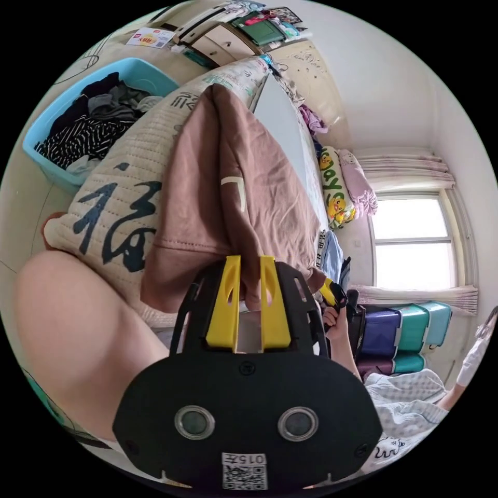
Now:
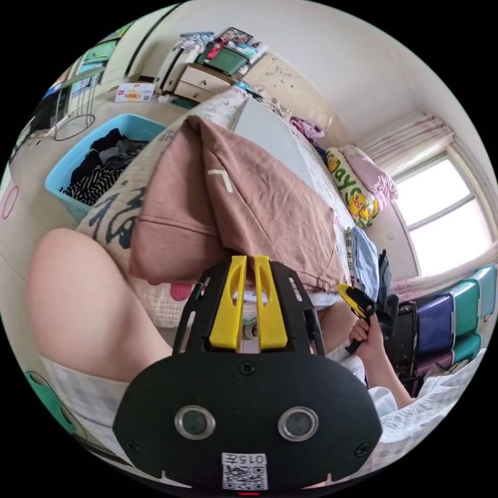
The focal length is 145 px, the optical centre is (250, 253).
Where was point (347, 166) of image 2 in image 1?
[338, 169]
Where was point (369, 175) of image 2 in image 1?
[356, 185]
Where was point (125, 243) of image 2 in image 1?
[132, 264]
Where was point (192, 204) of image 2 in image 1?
[213, 217]
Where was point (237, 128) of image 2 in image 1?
[256, 110]
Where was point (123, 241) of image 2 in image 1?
[128, 263]
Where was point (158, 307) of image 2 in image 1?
[163, 319]
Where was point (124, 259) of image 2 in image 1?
[133, 283]
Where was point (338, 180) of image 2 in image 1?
[325, 179]
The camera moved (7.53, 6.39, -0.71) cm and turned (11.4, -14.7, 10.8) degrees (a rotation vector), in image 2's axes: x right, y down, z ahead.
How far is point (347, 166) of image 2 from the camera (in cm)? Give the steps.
In image 1: (338, 169)
Lens distortion: too large to triangulate
Depth: about 122.8 cm
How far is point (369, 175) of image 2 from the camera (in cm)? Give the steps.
In image 1: (356, 185)
Lens distortion: too large to triangulate
Depth: about 101.2 cm
